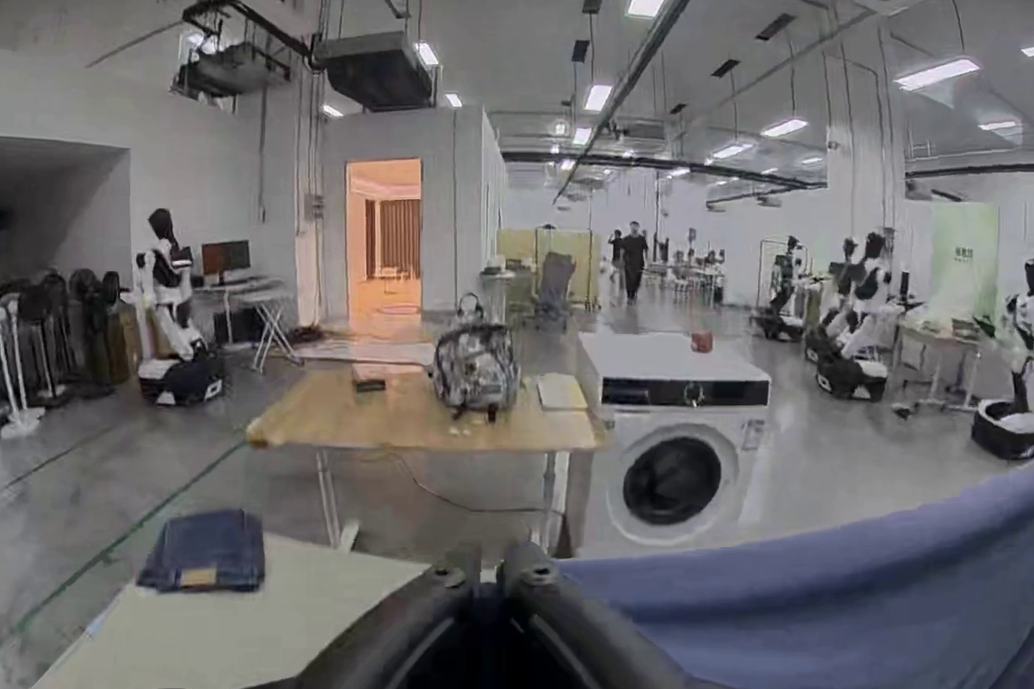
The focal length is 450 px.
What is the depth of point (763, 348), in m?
5.197
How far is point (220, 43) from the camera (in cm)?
380.8
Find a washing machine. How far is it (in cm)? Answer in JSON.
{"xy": [677, 464], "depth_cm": 137.1}
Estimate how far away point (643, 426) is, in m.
1.303
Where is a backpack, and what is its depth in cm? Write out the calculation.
Position in the image: (473, 370)
Opposite edges: (441, 335), (514, 403)
Size in pixels = sqrt((514 - 441)^2 + (403 - 335)^2) = 100 px
Actual size: about 29.7 cm
Distance = focal length * actual size / size in pixels = 450 * 29.7 / 100 = 133.7 cm
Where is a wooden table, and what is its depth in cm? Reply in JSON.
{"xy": [422, 427], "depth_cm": 121.1}
